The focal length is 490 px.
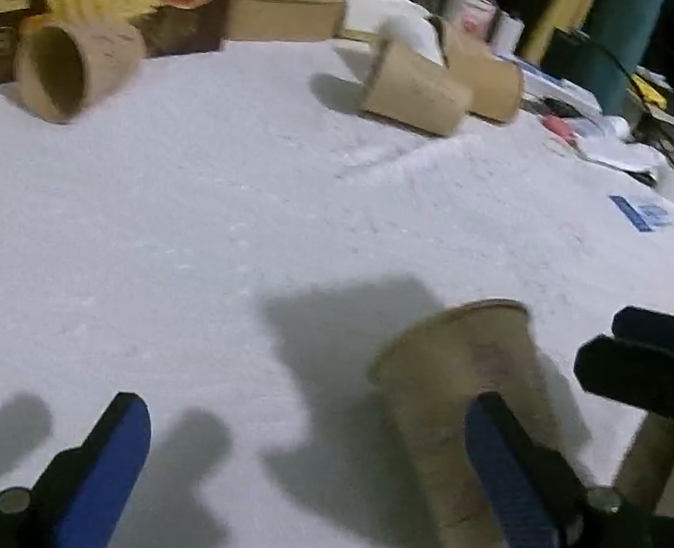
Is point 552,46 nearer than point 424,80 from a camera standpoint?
No

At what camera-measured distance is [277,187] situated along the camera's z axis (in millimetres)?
317

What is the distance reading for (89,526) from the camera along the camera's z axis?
7.4 cm

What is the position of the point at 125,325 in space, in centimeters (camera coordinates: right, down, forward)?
(-9.8, 2.4, 21.2)

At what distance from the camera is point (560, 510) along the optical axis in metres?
0.073

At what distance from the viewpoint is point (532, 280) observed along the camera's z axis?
325mm

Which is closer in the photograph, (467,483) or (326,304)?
(467,483)

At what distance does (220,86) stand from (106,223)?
201 millimetres

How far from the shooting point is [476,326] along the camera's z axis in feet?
0.576

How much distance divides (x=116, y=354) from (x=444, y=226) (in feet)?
0.758

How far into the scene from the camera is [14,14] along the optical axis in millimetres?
288

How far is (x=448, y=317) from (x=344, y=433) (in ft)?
0.237

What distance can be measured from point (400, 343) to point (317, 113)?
0.905 ft

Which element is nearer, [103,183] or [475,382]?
[475,382]

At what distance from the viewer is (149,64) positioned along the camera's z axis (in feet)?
1.303

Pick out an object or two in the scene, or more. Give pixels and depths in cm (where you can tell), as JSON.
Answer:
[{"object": "tablecloth", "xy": [120, 234], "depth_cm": 25.0}, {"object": "tan paper cup", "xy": [460, 410]}]

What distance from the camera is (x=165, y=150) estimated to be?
0.313 meters

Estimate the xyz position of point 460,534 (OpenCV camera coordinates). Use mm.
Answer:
(46, 94, 156)
